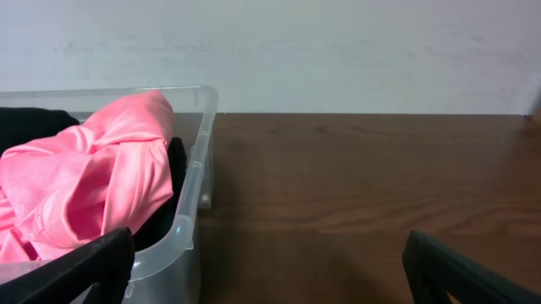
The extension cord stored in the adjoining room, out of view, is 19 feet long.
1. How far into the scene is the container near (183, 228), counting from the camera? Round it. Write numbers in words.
fifteen centimetres
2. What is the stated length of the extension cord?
19 feet
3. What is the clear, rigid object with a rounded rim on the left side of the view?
It is a transparent plastic bin.
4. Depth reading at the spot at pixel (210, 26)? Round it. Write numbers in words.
fifty-two centimetres
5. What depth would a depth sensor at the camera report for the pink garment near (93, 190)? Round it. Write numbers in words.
sixteen centimetres
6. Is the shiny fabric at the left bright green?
No, the shiny fabric is pink.
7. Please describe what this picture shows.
The picture shows a clear plastic bin holding pink and black fabric on a dark brown wooden surface, with a pale wall behind it and two dark gripper fingers at the lower edges.
